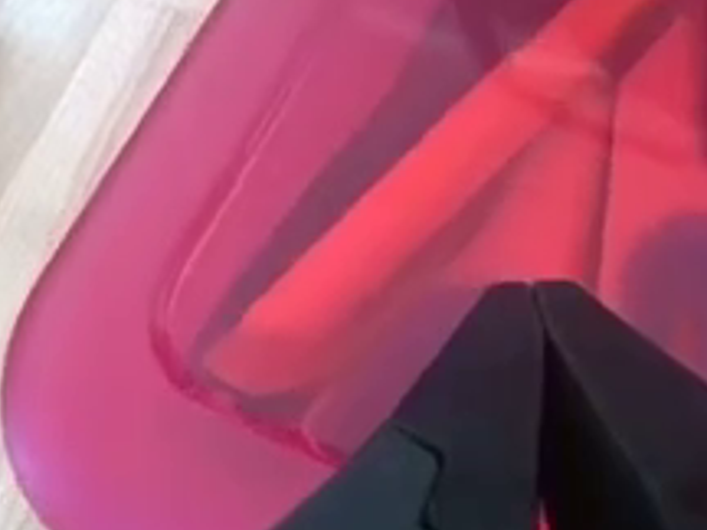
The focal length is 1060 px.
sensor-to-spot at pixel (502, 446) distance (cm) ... 7.0
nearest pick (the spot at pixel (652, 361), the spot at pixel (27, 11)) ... spot at pixel (652, 361)
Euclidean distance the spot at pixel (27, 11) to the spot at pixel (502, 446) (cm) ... 15.4
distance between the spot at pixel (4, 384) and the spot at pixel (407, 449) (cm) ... 10.8
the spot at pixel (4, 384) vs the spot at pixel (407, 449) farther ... spot at pixel (4, 384)
